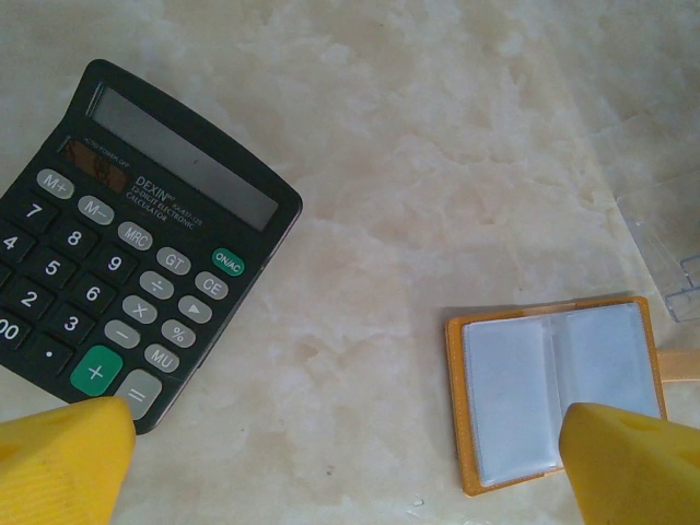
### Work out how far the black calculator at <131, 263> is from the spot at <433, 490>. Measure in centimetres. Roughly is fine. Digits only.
21

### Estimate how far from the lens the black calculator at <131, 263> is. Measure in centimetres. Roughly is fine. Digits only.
20

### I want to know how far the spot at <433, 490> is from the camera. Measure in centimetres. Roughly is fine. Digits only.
25

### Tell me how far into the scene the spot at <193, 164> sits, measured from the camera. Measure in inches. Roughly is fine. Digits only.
8

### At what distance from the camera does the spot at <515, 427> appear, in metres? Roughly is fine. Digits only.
0.26

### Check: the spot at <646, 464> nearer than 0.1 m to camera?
Yes

